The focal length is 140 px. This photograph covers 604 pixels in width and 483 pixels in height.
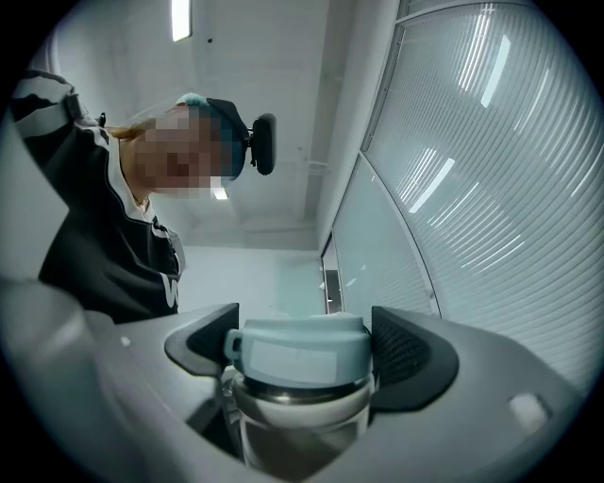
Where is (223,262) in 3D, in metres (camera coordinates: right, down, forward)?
(-1.589, 0.465, 2.554)

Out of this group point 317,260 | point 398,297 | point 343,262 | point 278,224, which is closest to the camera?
point 398,297

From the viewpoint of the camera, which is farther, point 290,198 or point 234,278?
point 290,198

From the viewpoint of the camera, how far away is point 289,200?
2.929 meters

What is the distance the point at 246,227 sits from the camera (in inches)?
119.68

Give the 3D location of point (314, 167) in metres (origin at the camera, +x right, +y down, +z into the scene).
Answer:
(0.167, -1.177, 2.200)

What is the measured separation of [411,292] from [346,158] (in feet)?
4.451

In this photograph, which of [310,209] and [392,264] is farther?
[310,209]

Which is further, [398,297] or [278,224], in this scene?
[278,224]

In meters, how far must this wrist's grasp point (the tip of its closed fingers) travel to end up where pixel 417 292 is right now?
0.695

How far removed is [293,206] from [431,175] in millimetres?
2744

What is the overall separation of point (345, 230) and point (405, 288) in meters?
0.927

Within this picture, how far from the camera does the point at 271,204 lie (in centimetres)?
297.5

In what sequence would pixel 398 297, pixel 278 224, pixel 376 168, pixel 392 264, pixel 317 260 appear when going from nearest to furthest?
pixel 398 297 → pixel 392 264 → pixel 376 168 → pixel 317 260 → pixel 278 224

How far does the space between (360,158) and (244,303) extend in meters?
2.576

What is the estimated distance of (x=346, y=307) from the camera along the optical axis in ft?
4.328

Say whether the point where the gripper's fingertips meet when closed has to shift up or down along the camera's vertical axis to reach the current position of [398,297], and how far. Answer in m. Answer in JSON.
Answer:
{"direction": "down", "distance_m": 0.259}

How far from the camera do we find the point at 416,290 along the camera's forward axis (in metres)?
0.533

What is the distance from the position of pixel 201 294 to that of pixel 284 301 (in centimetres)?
154.4

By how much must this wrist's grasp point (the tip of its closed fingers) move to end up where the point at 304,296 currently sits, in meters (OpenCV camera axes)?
(0.004, 0.921, 2.203)

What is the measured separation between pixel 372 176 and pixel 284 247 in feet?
7.105

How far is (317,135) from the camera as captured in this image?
6.030ft

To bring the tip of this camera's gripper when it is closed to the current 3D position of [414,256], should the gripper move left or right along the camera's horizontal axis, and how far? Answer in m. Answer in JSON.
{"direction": "right", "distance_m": 0.515}

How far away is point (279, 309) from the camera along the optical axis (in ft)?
7.128

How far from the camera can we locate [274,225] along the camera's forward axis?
10.166 feet

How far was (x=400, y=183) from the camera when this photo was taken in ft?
2.198

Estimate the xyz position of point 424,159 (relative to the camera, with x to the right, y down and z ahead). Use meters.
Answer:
(0.545, -0.361, 0.488)
